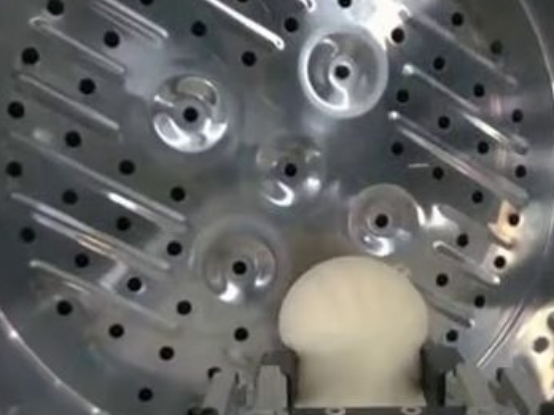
The camera sees the perforated tray near x=206, y=112 at a depth of 242 mm.
The camera sees point x=107, y=317 at a depth of 244 mm.
The camera sees point x=51, y=155 at a depth of 237 mm.
The picture puts point x=328, y=201 at a depth of 247 mm.
The straight-line distance between point x=107, y=317 and the perforated tray near x=206, y=112 is 103 mm.
The 3D distance between point x=124, y=94 and point x=51, y=155 comes to 40 mm.
The real-world distance between point x=129, y=217 and point x=452, y=275 is approximately 155 mm.
distance from point x=328, y=201 to point x=46, y=118 is roughly 126 mm
